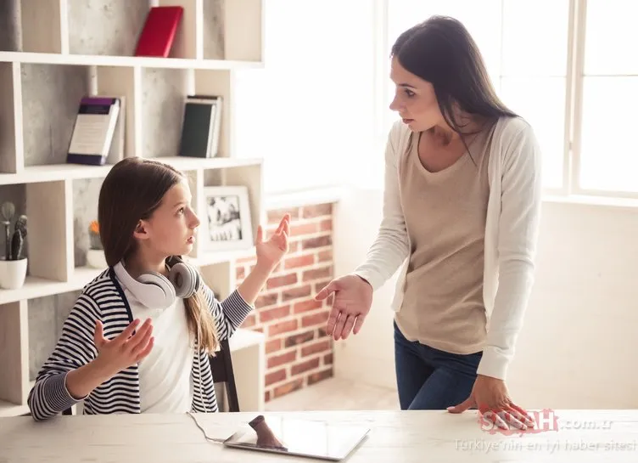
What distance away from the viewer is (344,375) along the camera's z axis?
4.65 meters

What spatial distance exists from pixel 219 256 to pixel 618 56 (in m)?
1.93

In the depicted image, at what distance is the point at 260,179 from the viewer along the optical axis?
11.3 ft

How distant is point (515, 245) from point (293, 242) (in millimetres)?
2426

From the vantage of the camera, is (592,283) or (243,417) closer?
(243,417)

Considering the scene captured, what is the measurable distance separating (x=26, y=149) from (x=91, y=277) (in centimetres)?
50

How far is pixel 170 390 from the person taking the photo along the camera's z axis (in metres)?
2.11

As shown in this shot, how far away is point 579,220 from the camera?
12.1ft

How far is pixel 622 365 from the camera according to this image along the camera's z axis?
3.62 metres

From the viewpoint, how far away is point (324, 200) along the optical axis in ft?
14.5

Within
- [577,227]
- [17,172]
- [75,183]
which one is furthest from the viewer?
[577,227]

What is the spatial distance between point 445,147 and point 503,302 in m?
0.45

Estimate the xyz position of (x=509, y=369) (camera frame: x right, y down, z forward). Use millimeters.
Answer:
(903, 656, 3990)

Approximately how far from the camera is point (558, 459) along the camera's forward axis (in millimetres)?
1544

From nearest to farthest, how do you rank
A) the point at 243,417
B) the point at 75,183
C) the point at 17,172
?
1. the point at 243,417
2. the point at 17,172
3. the point at 75,183

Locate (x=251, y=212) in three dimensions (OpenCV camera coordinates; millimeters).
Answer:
(-281, -78, 3508)

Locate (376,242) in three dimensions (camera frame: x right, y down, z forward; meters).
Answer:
(0.15, 0.03, 2.26)

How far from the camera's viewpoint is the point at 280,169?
420cm

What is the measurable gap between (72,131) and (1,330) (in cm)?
77

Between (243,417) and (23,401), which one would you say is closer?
(243,417)

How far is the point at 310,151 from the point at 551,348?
155cm

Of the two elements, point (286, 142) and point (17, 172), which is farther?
point (286, 142)

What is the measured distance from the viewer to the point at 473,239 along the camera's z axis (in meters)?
2.07
